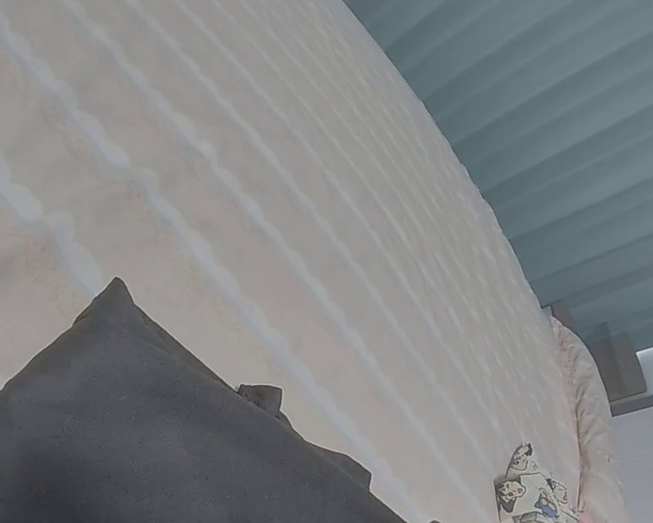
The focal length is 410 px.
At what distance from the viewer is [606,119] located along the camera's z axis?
4.117ft

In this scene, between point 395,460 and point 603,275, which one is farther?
point 603,275

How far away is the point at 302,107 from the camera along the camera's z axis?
0.503m

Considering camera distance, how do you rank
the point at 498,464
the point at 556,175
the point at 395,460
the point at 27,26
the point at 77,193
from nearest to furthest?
1. the point at 77,193
2. the point at 27,26
3. the point at 395,460
4. the point at 498,464
5. the point at 556,175

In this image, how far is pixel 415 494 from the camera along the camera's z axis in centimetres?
33.1

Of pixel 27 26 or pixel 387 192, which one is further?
pixel 387 192

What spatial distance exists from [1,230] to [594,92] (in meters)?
1.591

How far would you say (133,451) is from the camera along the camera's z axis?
0.469ft

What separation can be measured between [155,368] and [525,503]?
0.510 metres

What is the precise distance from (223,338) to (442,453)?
0.287 meters

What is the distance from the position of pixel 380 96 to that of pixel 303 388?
687mm

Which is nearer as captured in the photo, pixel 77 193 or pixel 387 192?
pixel 77 193

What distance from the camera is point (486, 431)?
51.4 cm

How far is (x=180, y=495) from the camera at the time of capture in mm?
150

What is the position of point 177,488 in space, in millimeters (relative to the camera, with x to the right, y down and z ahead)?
(-64, 97, 150)

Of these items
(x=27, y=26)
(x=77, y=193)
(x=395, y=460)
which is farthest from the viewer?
(x=395, y=460)

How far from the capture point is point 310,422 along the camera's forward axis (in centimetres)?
27.1

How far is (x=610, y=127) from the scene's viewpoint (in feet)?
4.139

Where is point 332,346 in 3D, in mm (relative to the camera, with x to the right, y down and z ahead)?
(6, 69, 330)

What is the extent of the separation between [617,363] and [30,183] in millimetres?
1942

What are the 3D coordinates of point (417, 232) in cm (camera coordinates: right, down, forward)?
(13.2, -4.5, 60.6)

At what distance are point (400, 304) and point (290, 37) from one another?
0.435 m

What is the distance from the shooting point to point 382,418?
34.0cm
